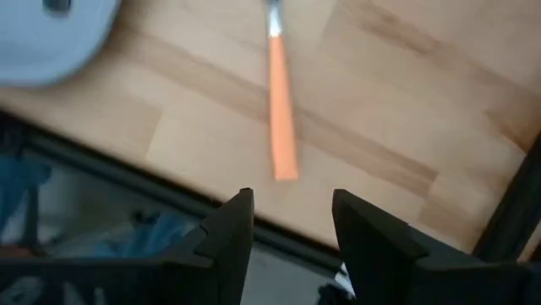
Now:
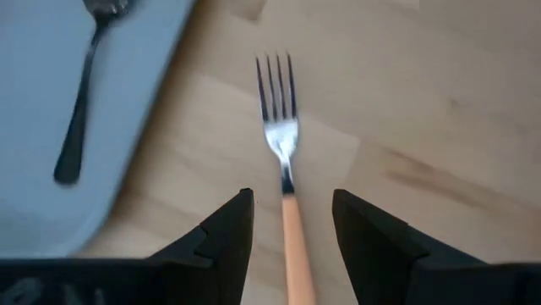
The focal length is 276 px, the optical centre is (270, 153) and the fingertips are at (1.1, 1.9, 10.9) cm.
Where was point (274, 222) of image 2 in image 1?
[259, 61]
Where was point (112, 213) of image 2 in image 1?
[104, 47]
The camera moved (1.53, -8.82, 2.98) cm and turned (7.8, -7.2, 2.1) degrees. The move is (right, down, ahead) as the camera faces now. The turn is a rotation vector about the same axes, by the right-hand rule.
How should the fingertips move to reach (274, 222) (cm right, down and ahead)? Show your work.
In image 1: (259, 61)
Lens distortion: small
Without the rotation = (259, 61) rotated by (-7.8, 7.2, -2.1) degrees = (291, 101)
Disparity in y = 101 - 222 = -121 px
Pixels from centre = 101 - 153 = -52 px
Depth = (focal length · move down - pixels from centre · move ahead) / disparity = (276 · (-8.82) - (-52) · 2.98) / (-121) = (-2434.32 - (-154.96)) / (-121) = -2279.36 / (-121) = 18.8 cm
Right of the camera = (x - centre x) · depth / focal length = (274 - 270) · 18.8 / 276 = 0.3 cm
Down from the camera = (y - centre y) · depth / focal length = (222 - 153) · 18.8 / 276 = 4.7 cm
Offset = (right, down, depth) - fingertips = (0.3, 4.7, 18.8) - (1.1, 1.9, 10.9) = (-0.8, 2.8, 7.9) cm
Between the fingers? no
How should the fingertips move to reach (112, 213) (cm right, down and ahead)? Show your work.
In image 1: (104, 47)
Lens distortion: small
Without the rotation = (104, 47) rotated by (-7.8, 7.2, -2.1) degrees = (151, 98)
Disparity in y = 98 - 213 = -115 px
Pixels from centre = 98 - 153 = -55 px
Depth = (focal length · move down - pixels from centre · move ahead) / disparity = (276 · (-8.82) - (-55) · 2.98) / (-115) = (-2434.32 - (-163.9)) / (-115) = -2270.42 / (-115) = 19.7 cm
Right of the camera ≈ -11.5 cm
Down from the camera ≈ 4.3 cm
Offset = (right, down, depth) - fingertips = (-11.5, 4.3, 19.7) - (1.1, 1.9, 10.9) = (-12.6, 2.4, 8.8) cm
Between the fingers? no
